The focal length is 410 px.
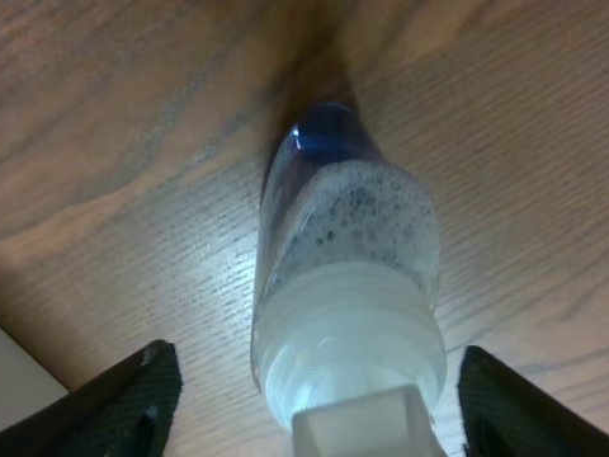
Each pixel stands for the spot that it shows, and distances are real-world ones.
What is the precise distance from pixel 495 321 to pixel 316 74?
0.18 m

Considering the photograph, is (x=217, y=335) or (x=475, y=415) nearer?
(x=475, y=415)

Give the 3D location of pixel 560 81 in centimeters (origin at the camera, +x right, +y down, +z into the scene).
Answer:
(11.8, -6.8, 18.6)

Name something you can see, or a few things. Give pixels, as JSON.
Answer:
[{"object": "clear bottle", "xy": [348, 241]}]

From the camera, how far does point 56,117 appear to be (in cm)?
18.2

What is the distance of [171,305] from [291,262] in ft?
0.49

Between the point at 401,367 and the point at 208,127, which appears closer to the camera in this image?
the point at 401,367

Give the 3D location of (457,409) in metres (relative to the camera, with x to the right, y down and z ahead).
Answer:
(0.103, 0.121, 0.272)

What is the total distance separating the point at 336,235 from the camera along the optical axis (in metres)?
0.10

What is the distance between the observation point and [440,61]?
180 mm

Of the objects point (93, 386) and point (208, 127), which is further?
point (208, 127)

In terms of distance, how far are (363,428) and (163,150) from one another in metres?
0.16

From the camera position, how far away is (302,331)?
85 mm

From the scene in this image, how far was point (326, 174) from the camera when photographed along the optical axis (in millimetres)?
101

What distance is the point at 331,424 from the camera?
7.0 centimetres

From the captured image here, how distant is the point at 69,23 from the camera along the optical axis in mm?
167

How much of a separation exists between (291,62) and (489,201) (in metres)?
0.12

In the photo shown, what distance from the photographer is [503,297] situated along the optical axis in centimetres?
23.5
